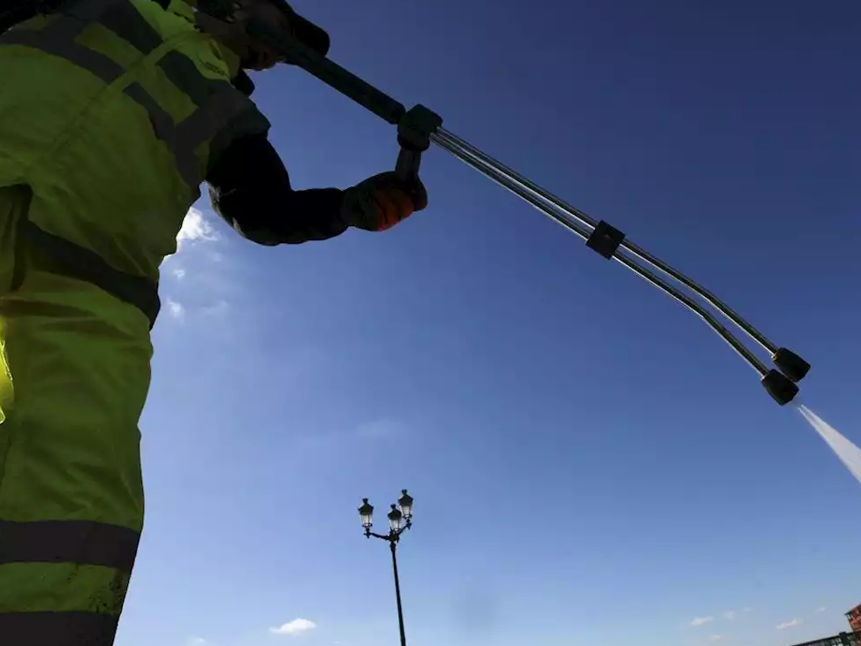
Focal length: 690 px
Q: Can you estimate how wide the black undershirt sleeve actually is in millimeters?
A: I'd estimate 121 mm.
Q: What distance is there between the black undershirt sleeve at 270,197 and the orange and black glove at 382,201 in millimeters?
A: About 165 mm apart.
